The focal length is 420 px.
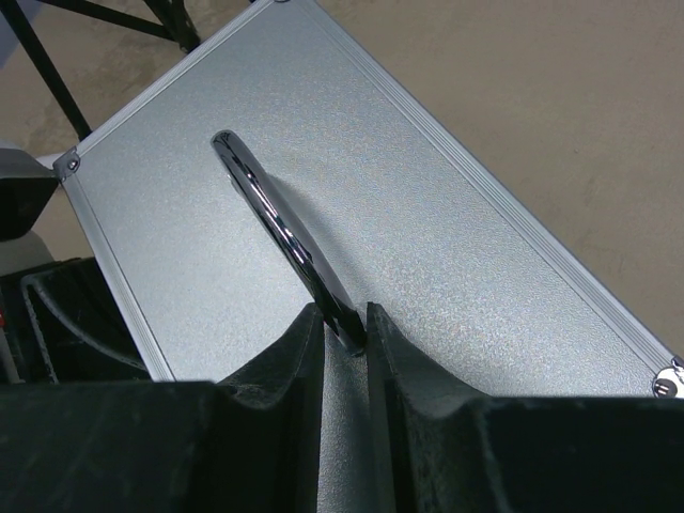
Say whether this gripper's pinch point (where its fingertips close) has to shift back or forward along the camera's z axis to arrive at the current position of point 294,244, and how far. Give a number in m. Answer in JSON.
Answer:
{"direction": "back", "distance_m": 0.026}

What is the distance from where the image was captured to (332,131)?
170 mm

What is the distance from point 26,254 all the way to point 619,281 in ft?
1.169

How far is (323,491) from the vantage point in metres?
0.137

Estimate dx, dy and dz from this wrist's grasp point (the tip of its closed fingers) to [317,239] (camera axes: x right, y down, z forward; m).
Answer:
(-0.011, -0.027, 0.010)

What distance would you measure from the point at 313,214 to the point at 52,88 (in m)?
0.335

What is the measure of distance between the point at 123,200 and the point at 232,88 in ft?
0.231

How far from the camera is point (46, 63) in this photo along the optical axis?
33.9cm

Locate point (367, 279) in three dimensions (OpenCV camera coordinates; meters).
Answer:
(0.006, 0.006, 0.152)

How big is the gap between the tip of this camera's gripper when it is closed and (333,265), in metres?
0.019

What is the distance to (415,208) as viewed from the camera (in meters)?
0.154

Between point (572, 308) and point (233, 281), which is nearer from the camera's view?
point (572, 308)

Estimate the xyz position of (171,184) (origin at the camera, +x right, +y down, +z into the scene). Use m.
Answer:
(-0.079, -0.035, 0.184)

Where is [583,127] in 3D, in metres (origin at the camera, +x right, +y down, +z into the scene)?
(0.175, -0.102, 0.313)

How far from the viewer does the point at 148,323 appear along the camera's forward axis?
170mm

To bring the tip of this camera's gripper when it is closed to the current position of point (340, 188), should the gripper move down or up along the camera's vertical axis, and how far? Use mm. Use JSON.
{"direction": "up", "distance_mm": 47}

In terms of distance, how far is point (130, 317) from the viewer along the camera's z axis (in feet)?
0.566

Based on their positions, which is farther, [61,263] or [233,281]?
[61,263]

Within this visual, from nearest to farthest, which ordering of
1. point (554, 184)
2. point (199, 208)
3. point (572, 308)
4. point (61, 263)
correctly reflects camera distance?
point (572, 308) → point (199, 208) → point (61, 263) → point (554, 184)

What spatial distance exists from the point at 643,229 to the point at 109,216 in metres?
0.324

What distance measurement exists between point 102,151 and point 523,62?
31.4 centimetres

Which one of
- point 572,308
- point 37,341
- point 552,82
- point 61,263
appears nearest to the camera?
point 572,308

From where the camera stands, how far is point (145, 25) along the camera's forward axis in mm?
386

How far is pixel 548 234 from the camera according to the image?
0.142 meters

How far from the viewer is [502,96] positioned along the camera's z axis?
0.335 m

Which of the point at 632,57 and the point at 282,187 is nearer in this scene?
the point at 282,187

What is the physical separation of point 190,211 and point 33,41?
27.6cm
